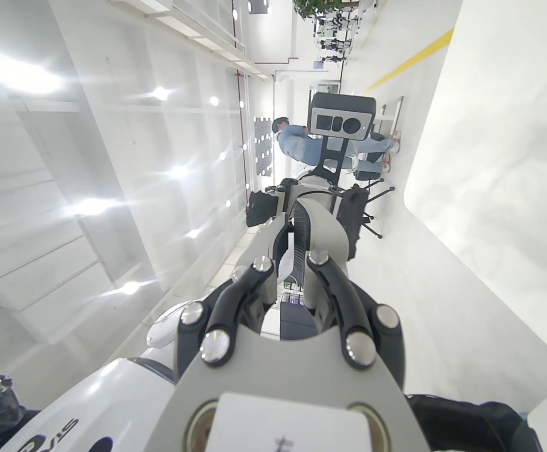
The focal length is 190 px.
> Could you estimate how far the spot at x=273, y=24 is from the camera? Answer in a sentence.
Relative to the camera, the spot at x=273, y=24 sits at a depth of 570.3 centimeters.
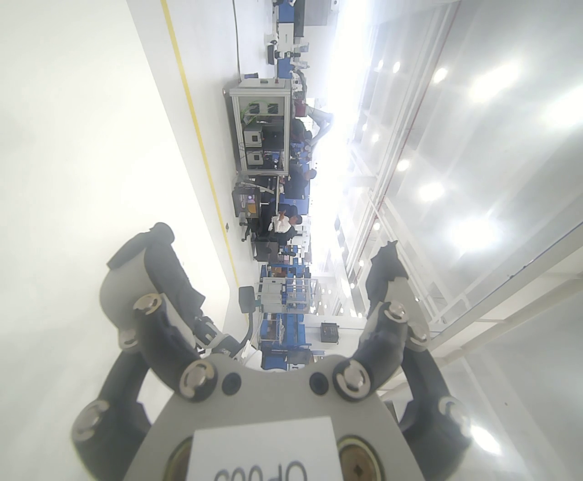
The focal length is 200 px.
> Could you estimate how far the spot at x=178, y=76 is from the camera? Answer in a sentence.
Relative to the camera, the spot at x=178, y=76 sits at a depth of 167.7 centimeters.
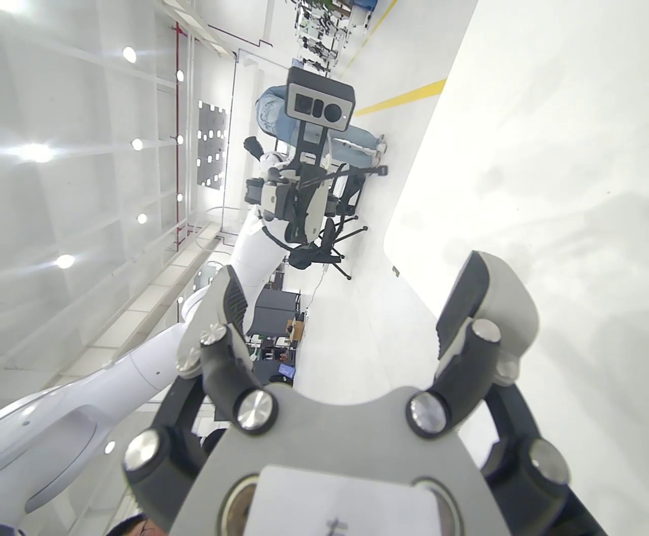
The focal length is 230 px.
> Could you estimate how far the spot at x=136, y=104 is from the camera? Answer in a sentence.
Relative to the camera, the spot at x=136, y=104 sits at a depth of 444.8 centimeters.
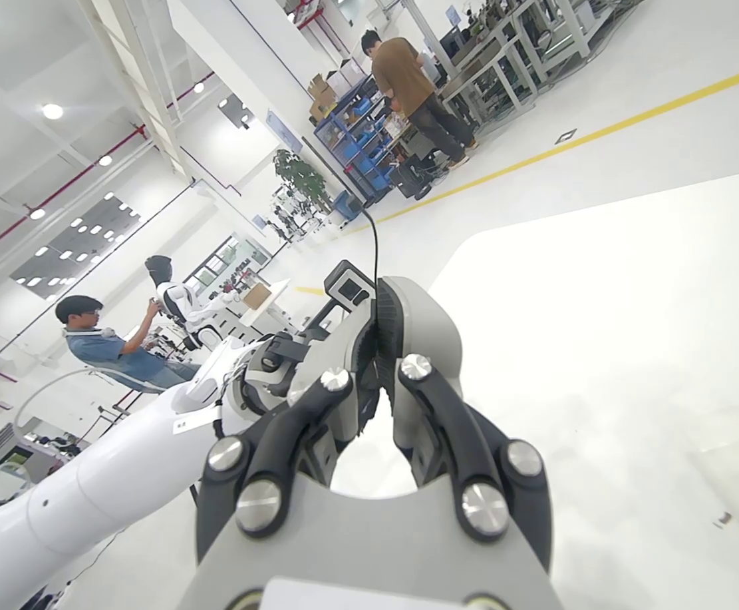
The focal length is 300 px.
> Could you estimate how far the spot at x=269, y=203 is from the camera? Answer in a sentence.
Relative to the camera, the spot at x=269, y=203 sits at a depth of 618.4 centimeters.
